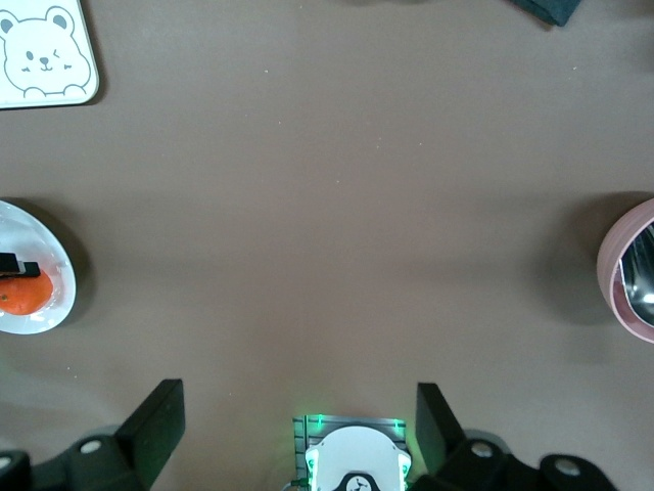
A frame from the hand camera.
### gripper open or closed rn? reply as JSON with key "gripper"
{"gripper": "open"}

### Would the surface at (375, 458) be farther from the viewpoint than the surface at (170, 83)?
Yes

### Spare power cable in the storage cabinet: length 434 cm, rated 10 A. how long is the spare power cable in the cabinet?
The spare power cable is 434 cm long.

### Judging from the image, how far is the orange at (21, 295) from the distant plate at (35, 240)? Roughly is fine.
Around 81mm.

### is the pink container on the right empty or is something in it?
It has something shiny and metallic in it.

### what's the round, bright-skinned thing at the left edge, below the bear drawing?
an orange or similar citrus fruit

